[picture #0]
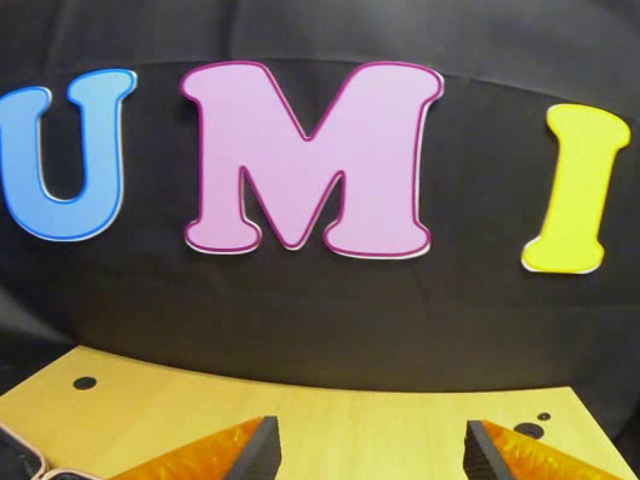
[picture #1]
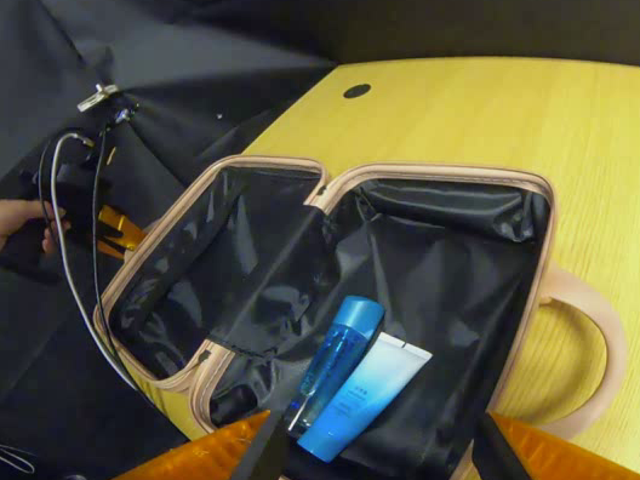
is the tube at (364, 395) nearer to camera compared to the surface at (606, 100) yep
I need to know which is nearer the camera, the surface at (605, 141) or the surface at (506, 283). That's the surface at (506, 283).
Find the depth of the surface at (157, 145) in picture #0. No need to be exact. Roughly 53cm from the viewpoint.
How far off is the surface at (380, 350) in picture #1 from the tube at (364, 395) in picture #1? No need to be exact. That's roughly 5cm.
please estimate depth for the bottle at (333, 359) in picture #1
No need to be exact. Roughly 31cm from the viewpoint.
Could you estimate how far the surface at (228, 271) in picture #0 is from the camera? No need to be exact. Estimated at 58cm.
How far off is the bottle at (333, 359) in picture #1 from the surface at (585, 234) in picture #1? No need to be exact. My estimate is 26cm.
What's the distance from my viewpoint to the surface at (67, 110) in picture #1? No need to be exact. Its depth is about 73cm.
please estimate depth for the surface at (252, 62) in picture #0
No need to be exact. 49cm or so.
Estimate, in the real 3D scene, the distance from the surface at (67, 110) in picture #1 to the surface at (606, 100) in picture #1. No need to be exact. Roughly 105cm.
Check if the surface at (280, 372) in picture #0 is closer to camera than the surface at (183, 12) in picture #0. nope
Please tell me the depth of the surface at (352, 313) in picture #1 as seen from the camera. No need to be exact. About 33cm.
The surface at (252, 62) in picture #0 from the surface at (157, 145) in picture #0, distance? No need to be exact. The distance is about 19cm.
